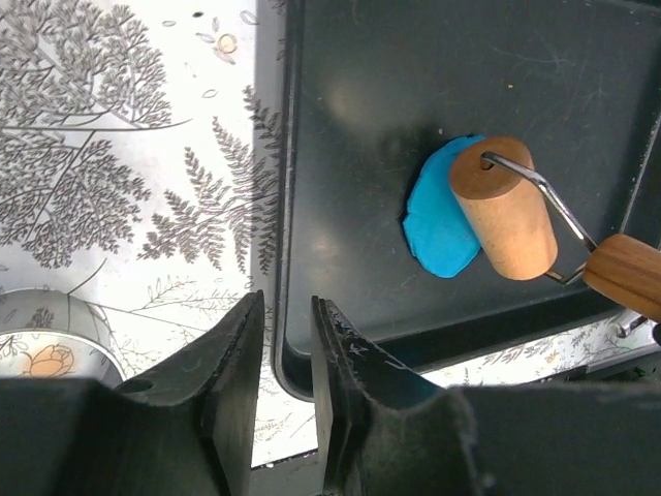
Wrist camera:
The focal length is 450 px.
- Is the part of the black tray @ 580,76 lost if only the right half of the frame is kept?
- No.
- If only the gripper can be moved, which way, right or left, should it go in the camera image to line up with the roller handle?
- Right.
